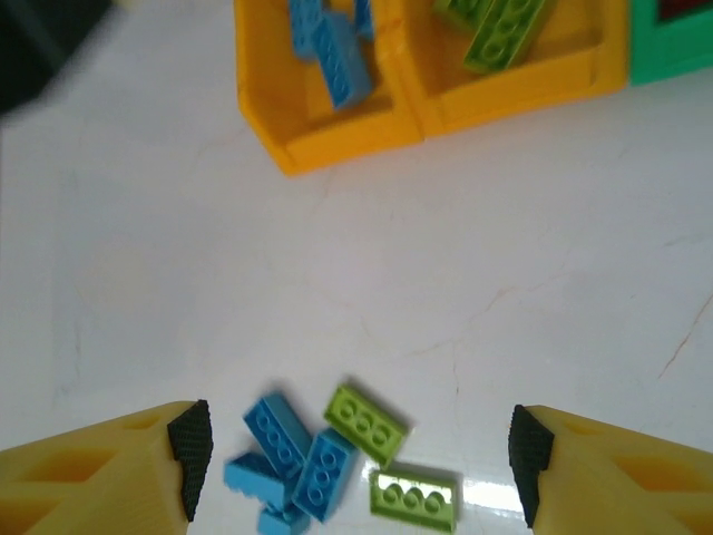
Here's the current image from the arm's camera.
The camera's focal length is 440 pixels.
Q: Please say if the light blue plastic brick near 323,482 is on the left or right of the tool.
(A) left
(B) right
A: A
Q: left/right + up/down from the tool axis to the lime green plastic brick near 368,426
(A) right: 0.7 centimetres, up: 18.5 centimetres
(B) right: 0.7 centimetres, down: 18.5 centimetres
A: B
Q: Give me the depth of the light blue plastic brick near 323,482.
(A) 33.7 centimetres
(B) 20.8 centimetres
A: A
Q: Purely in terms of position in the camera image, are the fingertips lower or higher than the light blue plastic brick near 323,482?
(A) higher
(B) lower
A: A
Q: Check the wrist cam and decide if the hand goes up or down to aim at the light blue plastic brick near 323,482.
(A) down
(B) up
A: A
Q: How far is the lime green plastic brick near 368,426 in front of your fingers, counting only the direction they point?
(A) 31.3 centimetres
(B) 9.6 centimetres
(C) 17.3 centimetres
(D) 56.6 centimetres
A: C
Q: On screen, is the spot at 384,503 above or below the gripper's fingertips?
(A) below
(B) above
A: A
